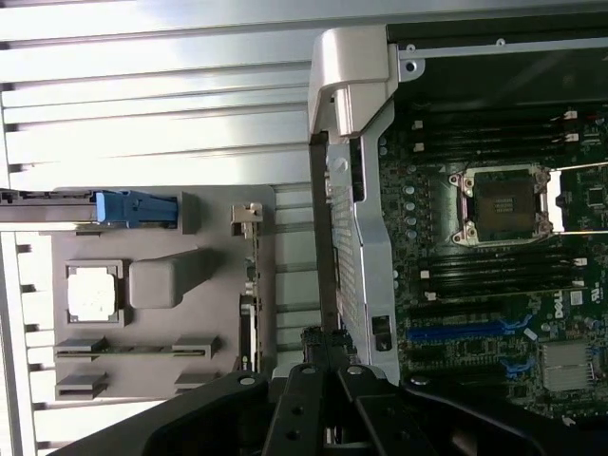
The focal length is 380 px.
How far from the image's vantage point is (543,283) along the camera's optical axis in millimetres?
352

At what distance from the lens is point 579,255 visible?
1.146 feet

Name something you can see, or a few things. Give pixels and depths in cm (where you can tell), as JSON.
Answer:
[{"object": "square processor", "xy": [94, 291], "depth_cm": 34.9}, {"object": "gpu", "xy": [248, 305], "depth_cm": 29.6}, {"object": "tray", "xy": [161, 228]}]

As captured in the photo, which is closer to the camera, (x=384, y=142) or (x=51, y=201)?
(x=51, y=201)

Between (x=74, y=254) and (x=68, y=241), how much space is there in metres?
0.013

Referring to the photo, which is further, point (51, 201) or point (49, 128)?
point (49, 128)

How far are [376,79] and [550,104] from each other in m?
0.240

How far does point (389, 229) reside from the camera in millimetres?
353

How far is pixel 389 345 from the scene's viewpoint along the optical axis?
20.2cm

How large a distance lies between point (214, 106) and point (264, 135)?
2.26 inches

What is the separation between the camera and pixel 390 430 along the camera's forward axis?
7.8 cm

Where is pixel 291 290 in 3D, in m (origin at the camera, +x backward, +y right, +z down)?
(-0.374, -0.012, 0.057)

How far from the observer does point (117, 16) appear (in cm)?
36.5

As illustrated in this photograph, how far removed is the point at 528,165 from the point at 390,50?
0.743 ft

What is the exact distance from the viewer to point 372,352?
206mm

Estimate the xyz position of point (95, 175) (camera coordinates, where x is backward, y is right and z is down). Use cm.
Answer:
(-37.0, -20.7, -5.7)

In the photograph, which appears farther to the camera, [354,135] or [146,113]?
[146,113]

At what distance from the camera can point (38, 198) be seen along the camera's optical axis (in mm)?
215
